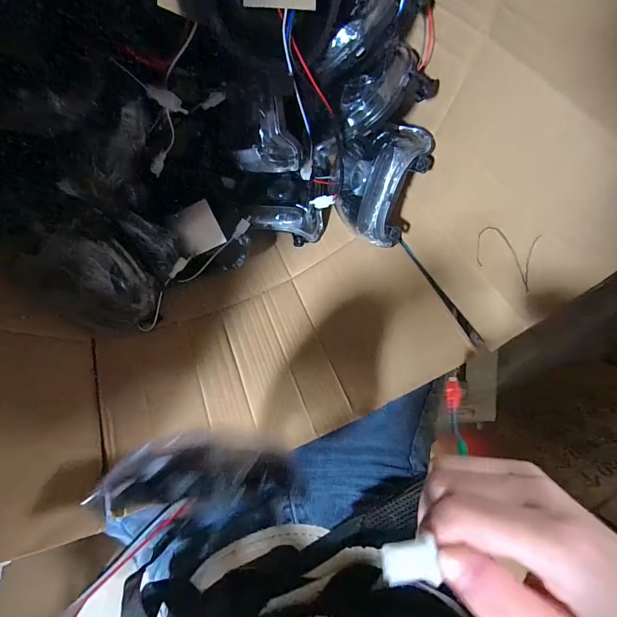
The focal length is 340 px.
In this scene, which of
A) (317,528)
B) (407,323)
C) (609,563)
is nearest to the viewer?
(609,563)

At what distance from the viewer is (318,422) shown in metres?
0.405

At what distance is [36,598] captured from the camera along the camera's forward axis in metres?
0.389

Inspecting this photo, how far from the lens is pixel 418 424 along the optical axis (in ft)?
1.321

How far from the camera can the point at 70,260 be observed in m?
0.399

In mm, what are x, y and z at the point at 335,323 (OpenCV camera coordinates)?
(36, 20, 448)

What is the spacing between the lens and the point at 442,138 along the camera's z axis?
0.362 metres

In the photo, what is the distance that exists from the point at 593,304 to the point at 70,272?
2.675ft

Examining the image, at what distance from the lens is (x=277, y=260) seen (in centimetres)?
51.3

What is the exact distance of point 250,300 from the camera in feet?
1.628

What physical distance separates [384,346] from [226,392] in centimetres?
20.6

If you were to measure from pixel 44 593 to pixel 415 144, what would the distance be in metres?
0.652

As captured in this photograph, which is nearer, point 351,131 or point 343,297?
point 351,131

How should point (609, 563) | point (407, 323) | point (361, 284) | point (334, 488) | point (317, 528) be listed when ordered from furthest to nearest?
point (361, 284)
point (407, 323)
point (334, 488)
point (317, 528)
point (609, 563)

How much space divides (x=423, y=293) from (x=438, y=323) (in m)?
0.039

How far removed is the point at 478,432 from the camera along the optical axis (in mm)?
659

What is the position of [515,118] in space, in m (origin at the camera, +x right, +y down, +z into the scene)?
(0.175, -0.160, 0.290)

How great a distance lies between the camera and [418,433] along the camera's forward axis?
0.401m

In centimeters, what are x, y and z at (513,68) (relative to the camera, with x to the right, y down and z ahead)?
(16.6, -19.5, 27.9)

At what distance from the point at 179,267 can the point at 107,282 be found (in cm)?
8.6

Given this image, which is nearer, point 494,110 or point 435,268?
point 494,110

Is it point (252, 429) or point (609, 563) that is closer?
point (609, 563)

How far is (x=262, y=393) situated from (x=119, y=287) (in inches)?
8.72
